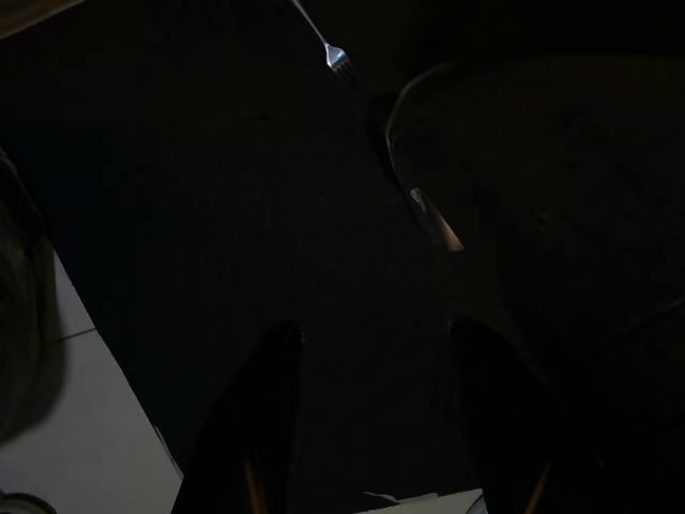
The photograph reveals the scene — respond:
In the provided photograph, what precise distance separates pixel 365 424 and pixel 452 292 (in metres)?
0.274

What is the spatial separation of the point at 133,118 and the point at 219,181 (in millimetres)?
140

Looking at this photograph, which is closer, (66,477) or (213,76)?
(213,76)

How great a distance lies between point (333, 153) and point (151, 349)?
0.436m

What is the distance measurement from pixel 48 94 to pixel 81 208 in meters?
0.156

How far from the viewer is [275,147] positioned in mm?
593

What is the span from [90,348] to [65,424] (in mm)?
182

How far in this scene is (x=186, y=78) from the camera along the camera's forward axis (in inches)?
22.47

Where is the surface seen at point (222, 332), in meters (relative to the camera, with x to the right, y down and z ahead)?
(-0.194, 0.124, 0.693)

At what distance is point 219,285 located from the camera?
666mm

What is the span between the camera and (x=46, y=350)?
0.734 m

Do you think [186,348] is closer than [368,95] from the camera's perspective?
No

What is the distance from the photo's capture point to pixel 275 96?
0.572 metres

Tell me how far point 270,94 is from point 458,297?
38.8 cm

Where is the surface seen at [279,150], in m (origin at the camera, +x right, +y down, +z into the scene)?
(-0.088, -0.140, 0.595)

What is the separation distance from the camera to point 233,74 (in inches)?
22.28

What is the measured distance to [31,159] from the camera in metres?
0.620

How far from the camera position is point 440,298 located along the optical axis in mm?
653

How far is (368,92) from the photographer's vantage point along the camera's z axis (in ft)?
1.854

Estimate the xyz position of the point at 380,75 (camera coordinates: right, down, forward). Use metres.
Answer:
(0.045, -0.226, 0.557)

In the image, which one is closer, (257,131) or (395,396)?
(257,131)
